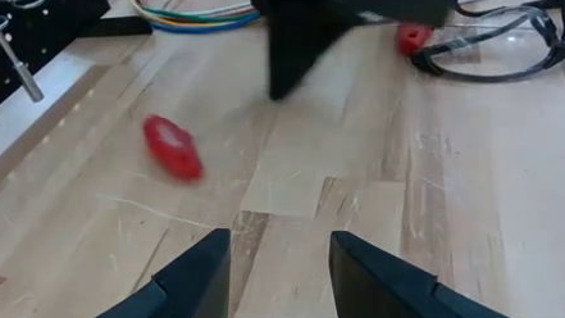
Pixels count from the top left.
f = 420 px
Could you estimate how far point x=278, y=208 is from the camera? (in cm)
23.4 cm
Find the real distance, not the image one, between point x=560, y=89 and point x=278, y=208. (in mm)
194 mm
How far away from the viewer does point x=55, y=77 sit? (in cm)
40.1 cm
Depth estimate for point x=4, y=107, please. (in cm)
37.3 cm
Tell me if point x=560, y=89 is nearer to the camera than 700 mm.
yep
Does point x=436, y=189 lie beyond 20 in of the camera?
nope
